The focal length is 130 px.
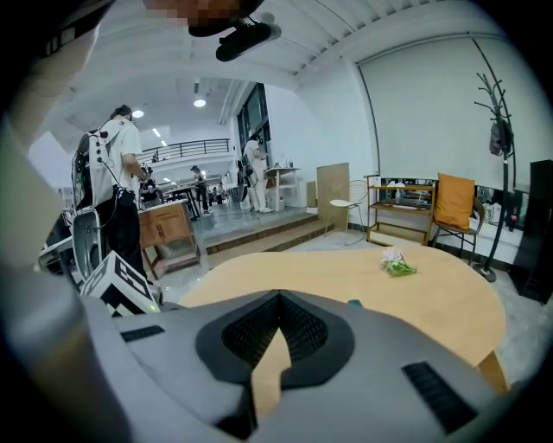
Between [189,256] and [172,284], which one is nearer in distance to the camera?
[172,284]

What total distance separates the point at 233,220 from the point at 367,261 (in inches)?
86.74

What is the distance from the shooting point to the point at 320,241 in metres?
1.654

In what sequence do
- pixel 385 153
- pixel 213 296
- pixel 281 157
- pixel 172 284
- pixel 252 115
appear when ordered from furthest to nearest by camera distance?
pixel 252 115, pixel 281 157, pixel 385 153, pixel 172 284, pixel 213 296

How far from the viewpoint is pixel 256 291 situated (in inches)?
14.04

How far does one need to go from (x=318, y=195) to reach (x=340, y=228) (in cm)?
71.1

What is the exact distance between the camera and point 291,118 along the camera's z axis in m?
2.318

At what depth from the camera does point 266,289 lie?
0.360 m

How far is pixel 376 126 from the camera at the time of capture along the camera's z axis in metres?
1.286

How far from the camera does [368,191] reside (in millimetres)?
1274

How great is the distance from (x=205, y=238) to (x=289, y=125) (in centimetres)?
278.3

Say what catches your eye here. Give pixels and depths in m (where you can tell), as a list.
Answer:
- orange chair [454,201]
- coat stand [496,112]
- wooden cabinet [169,229]: 1.167 m

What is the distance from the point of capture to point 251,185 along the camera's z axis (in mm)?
2516

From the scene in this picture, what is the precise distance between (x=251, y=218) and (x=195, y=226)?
3.888 ft

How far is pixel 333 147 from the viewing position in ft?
5.845

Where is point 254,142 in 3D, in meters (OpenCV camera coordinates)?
(-0.477, -1.617, 2.298)

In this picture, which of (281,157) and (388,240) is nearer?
(388,240)

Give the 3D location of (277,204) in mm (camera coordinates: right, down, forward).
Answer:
(-19, -369, 2369)
